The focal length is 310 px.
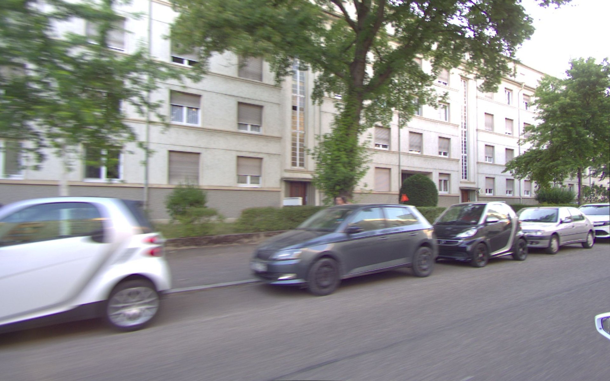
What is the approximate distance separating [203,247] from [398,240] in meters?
5.85

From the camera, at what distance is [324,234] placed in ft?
16.9

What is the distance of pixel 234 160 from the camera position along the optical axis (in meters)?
17.8

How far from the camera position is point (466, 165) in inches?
1155

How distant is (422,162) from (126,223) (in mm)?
24984

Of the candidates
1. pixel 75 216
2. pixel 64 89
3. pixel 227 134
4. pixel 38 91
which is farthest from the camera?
pixel 227 134

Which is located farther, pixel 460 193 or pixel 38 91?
pixel 460 193

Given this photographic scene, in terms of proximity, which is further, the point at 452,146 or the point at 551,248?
the point at 452,146

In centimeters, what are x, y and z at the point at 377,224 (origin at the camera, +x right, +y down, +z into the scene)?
(135, 59, 601)

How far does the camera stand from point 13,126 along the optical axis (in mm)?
7365

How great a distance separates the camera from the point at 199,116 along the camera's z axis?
1685cm

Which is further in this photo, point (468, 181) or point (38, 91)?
point (468, 181)

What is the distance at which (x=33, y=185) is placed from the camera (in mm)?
13228

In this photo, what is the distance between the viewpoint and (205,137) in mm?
16856

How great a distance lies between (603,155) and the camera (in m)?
18.9

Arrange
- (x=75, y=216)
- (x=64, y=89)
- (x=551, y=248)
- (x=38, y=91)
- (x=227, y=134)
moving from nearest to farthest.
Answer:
(x=75, y=216), (x=64, y=89), (x=38, y=91), (x=551, y=248), (x=227, y=134)

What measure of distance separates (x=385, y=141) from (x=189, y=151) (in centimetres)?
1428

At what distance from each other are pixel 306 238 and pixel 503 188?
33.3m

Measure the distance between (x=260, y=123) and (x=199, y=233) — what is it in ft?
34.1

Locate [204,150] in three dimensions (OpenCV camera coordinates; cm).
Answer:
(-553, -218, 1686)

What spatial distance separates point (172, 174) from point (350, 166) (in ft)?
32.5

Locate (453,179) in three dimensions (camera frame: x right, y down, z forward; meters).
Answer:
(12.99, -1.10, 27.74)

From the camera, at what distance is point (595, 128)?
61.8 ft
